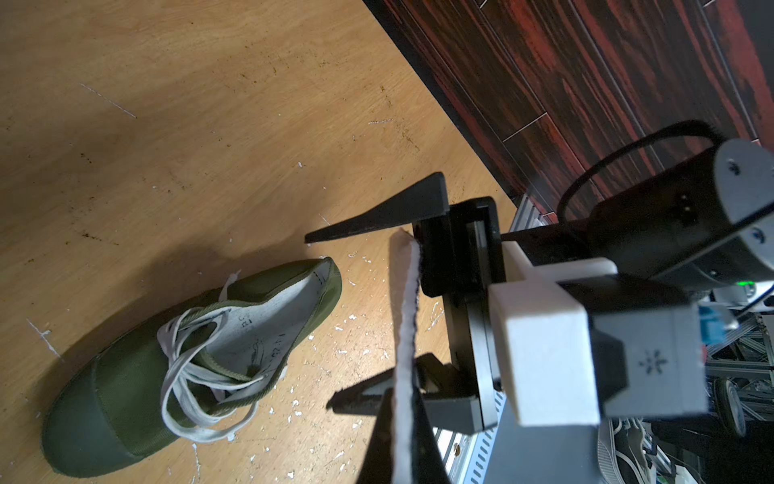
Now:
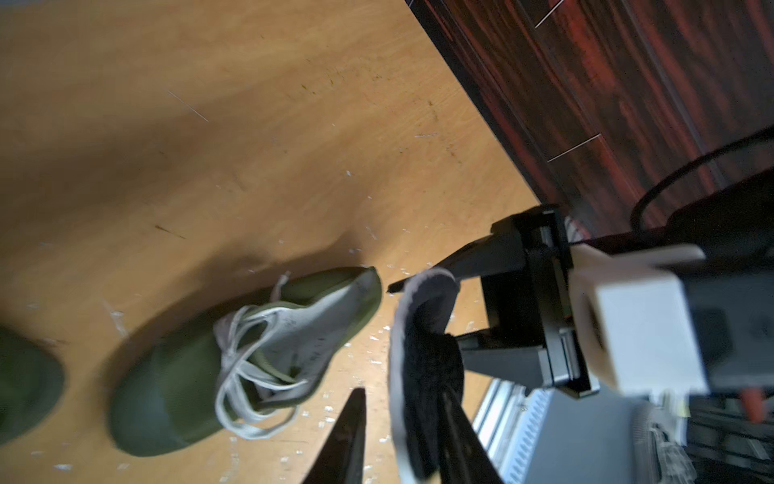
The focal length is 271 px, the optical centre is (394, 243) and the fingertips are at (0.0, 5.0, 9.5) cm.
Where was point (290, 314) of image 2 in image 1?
[244, 313]
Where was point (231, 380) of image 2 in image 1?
[179, 386]
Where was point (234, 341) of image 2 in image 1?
[178, 346]
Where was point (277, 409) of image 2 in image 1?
[234, 409]
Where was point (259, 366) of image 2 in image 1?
[209, 368]
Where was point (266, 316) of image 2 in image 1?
[213, 316]
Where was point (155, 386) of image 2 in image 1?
[96, 403]
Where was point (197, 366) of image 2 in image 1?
[142, 377]
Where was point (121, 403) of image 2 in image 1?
[57, 426]
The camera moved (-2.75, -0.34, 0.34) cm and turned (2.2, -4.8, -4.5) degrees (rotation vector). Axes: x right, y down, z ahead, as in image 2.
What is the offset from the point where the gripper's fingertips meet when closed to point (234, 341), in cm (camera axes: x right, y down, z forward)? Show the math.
Same point in image 1: (178, 346)
Lens distortion: small
With the camera's turn undone = (178, 346) rotated by (-2.2, 4.8, 4.5) degrees = (203, 336)
Parallax in x = 203 - 234 = -31 px
Pixels from centre = 203 - 394 = -191 px
Depth = (focal length * move right - pixels from centre * move ahead) / parallax = (271 * (-2.75) - (-191) * 0.34) / (-31) = (-745.25 - (-64.94)) / (-31) = -680.31 / (-31) = 21.9 cm
Right of the camera ~ -13.0 cm
Down from the camera ~ 7.4 cm
From the fingertips = (right, down, depth) - fingertips = (-13.0, 7.4, 21.9) - (0.0, 5.0, 9.5) = (-13.0, 2.4, 12.4) cm
If I closed now, would that point be between the fingertips? no
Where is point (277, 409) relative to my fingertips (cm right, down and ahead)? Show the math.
Same point in image 1: (234, 409)
Lens distortion: small
With the camera's turn undone = (234, 409) rotated by (-2.2, 4.8, 4.5) degrees = (248, 403)
Parallax in x = 248 - 277 = -29 px
Pixels from centre = 248 - 394 = -146 px
Depth = (focal length * move right - pixels from centre * move ahead) / parallax = (271 * (-2.75) - (-146) * 0.34) / (-29) = (-745.25 - (-49.64)) / (-29) = -695.61 / (-29) = 24.0 cm
Right of the camera ~ -10.4 cm
Down from the camera ~ 13.8 cm
From the fingertips = (right, down, depth) - fingertips = (-10.4, 13.8, 24.0) - (0.0, 5.0, 9.5) = (-10.4, 8.8, 14.5) cm
If I closed now, would that point be between the fingertips? no
